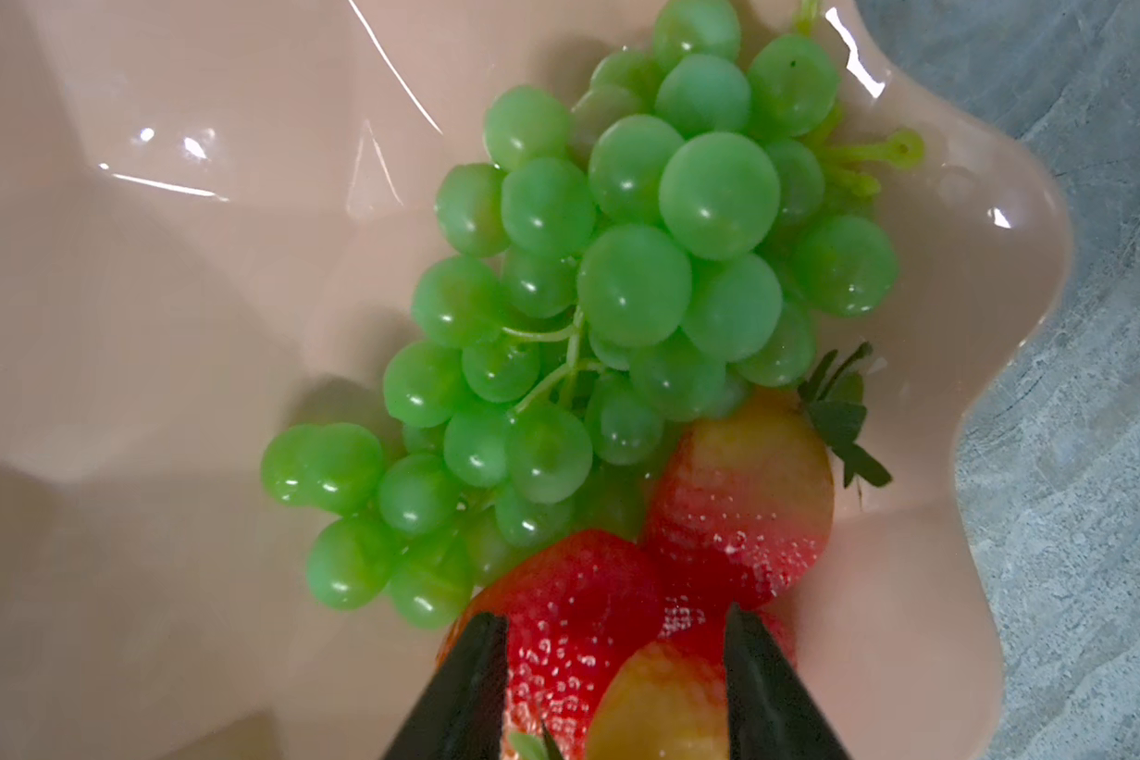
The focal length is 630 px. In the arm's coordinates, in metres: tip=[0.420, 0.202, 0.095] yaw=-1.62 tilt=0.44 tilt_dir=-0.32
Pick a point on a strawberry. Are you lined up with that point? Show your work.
Strawberry: pixel (563, 657)
Spot straight below the gripper: (579, 529)
Gap right in the image ≈ -0.004 m
Gap up in the image ≈ -0.018 m
Image right, in the arm's axes = (cos(yaw), sin(yaw)) = (cos(-1.62), sin(-1.62)) = (-0.049, -0.999)
Image up, in the arm's axes = (-sin(yaw), cos(yaw)) = (0.999, -0.049)
Move = gap right * image right + gap up * image up = -0.004 * (-0.049, -0.999) + (-0.018) * (0.999, -0.049) = (-0.018, 0.005) m
Target = tip + move = (0.420, 0.202) + (-0.018, 0.005) = (0.402, 0.207) m
Distance to move = sqrt((-0.018)^2 + 0.005^2) = 0.019 m
Lined up (within 0.02 m)? 0.019 < 0.02, so yes
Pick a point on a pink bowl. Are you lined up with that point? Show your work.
Pink bowl: pixel (81, 176)
Spot straight below the gripper: (579, 529)
Gap right in the image ≈ -0.107 m
Gap up in the image ≈ 0.073 m
Image right, in the arm's axes = (cos(yaw), sin(yaw)) = (cos(-1.62), sin(-1.62)) = (-0.049, -0.999)
Image up, in the arm's axes = (-sin(yaw), cos(yaw)) = (0.999, -0.049)
Move = gap right * image right + gap up * image up = -0.107 * (-0.049, -0.999) + 0.073 * (0.999, -0.049) = (0.078, 0.103) m
Target = tip + move = (0.420, 0.202) + (0.078, 0.103) = (0.498, 0.305) m
Distance to move = sqrt(0.078^2 + 0.103^2) = 0.129 m
Lined up (within 0.02 m)? 0.129 >= 0.02, so no
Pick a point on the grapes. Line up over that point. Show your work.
Grapes: pixel (611, 280)
Spot straight below the gripper: (579, 529)
Gap right in the image ≈ 0.002 m
Gap up in the image ≈ 0.052 m
Image right, in the arm's axes = (cos(yaw), sin(yaw)) = (cos(-1.62), sin(-1.62)) = (-0.049, -0.999)
Image up, in the arm's axes = (-sin(yaw), cos(yaw)) = (0.999, -0.049)
Move = gap right * image right + gap up * image up = 0.002 * (-0.049, -0.999) + 0.052 * (0.999, -0.049) = (0.052, -0.005) m
Target = tip + move = (0.420, 0.202) + (0.052, -0.005) = (0.472, 0.197) m
Distance to move = sqrt(0.052^2 + (-0.005)^2) = 0.052 m
Lined up to begin with (within 0.02 m)? 0.052 >= 0.02, so no
